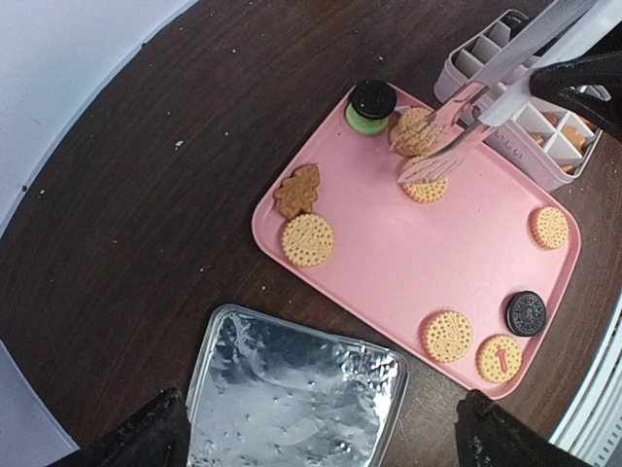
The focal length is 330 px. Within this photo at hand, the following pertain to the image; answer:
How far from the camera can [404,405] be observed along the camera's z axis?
272 mm

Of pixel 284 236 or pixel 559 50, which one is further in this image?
pixel 284 236

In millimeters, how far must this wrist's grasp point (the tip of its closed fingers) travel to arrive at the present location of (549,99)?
178

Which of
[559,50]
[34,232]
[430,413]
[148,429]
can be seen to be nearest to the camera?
[148,429]

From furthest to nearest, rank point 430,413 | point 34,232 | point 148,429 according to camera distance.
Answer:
point 34,232, point 430,413, point 148,429

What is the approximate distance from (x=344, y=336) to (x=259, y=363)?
0.08 metres

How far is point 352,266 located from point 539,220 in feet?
0.67

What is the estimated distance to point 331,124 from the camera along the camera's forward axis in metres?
0.32

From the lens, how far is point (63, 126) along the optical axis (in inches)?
13.35

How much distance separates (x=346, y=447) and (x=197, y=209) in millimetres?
269

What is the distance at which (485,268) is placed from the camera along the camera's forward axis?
291mm

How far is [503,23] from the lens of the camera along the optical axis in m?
0.30

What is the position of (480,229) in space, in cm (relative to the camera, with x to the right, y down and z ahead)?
(15.9, -1.4, 29.8)

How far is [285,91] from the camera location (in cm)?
33.3

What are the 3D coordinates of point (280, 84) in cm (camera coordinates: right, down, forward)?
(-4.5, -17.7, 33.5)

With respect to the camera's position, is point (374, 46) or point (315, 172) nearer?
point (315, 172)

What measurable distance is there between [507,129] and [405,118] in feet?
0.35

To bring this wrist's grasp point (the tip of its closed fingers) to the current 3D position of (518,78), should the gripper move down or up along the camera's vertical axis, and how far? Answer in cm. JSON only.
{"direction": "up", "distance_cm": 14.5}

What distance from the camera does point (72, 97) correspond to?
0.33m

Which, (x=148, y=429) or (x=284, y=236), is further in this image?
(x=284, y=236)

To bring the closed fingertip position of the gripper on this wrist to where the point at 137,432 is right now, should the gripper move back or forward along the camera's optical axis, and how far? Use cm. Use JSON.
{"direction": "back", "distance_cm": 2.9}

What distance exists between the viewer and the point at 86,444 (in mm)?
262

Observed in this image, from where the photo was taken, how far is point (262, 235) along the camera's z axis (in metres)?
0.30

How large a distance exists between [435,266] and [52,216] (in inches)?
17.46

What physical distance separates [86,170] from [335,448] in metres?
0.41

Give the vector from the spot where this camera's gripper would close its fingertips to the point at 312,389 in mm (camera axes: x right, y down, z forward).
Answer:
(-8, 78, 181)

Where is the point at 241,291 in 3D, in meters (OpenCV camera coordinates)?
(-0.073, 0.044, 0.294)
